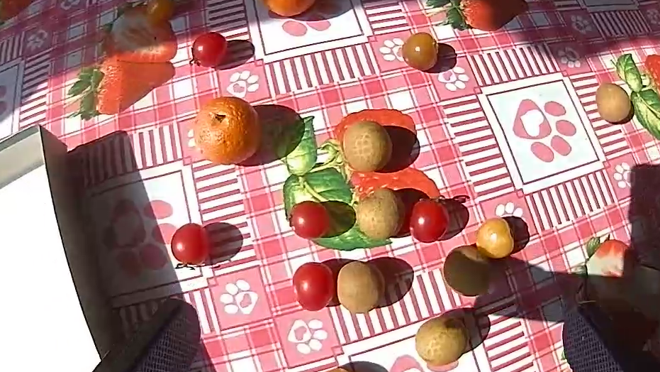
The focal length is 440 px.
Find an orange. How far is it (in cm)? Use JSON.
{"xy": [226, 129], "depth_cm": 21.0}
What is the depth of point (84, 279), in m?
0.179
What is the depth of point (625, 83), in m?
0.291
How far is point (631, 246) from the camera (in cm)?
24.9
